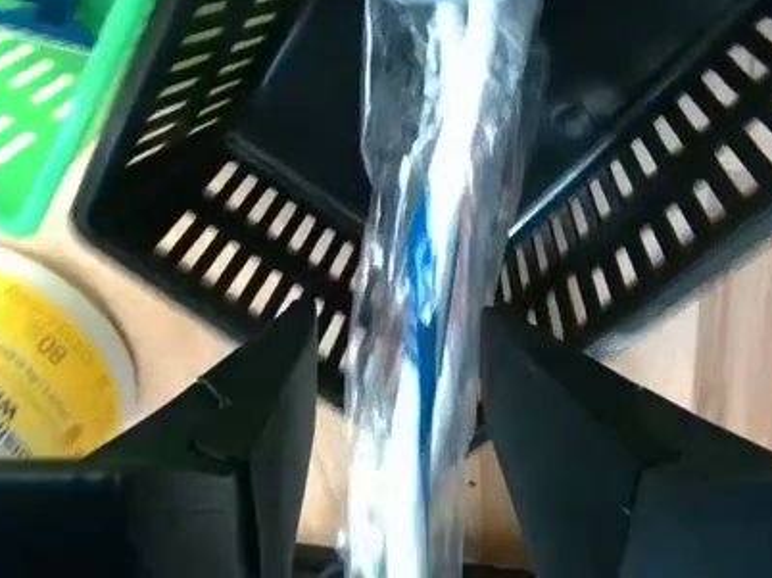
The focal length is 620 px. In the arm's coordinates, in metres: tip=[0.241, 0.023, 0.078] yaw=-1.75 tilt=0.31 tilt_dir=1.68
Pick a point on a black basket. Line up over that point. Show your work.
Black basket: at (686, 175)
Spot straight below the gripper: (410, 323)
Offset right in the picture ≈ 0.048 m
Offset up in the picture ≈ 0.022 m
Picture right, in the arm's axes = (cos(yaw), sin(yaw)) = (cos(-1.75), sin(-1.75)) = (-0.178, -0.984)
Picture up, in the arm's axes = (-sin(yaw), cos(yaw)) = (0.984, -0.178)
Move = offset right · picture right + offset up · picture up = 0.048 · (-0.178, -0.984) + 0.022 · (0.984, -0.178) = (0.013, -0.051) m
New position = tip + move = (0.241, 0.023) + (0.013, -0.051) = (0.254, -0.028) m
Length of the move = √(0.013² + (-0.051)²) = 0.053 m
Lined up before the move (within 0.02 m)? 0.053 ≥ 0.02, so no
